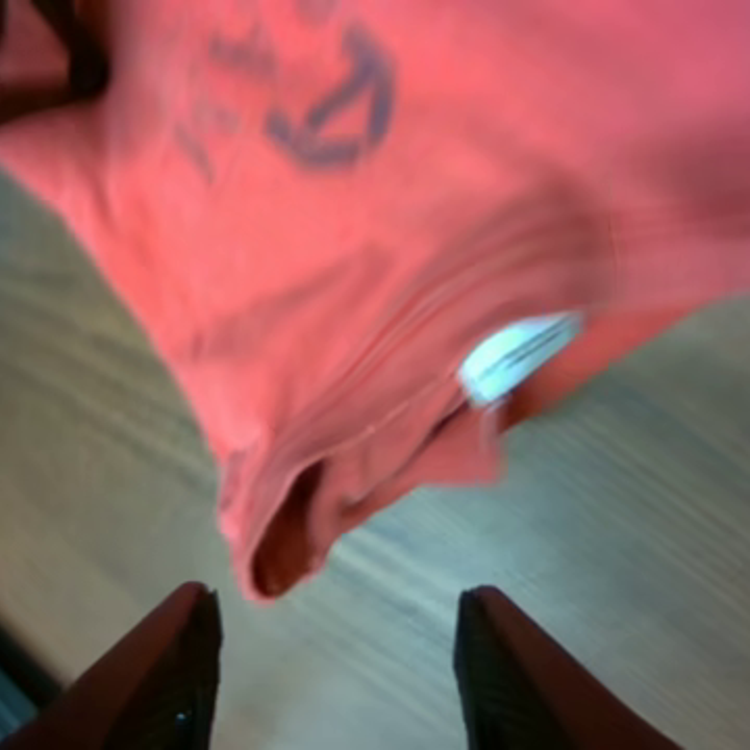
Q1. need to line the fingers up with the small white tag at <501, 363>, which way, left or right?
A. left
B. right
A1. B.

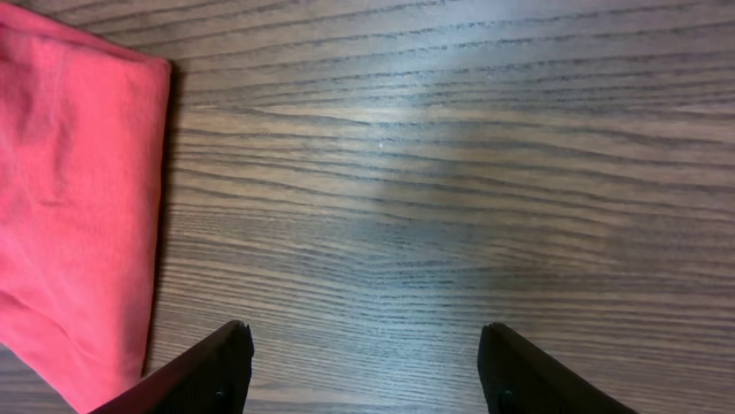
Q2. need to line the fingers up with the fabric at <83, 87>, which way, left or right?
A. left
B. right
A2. A.

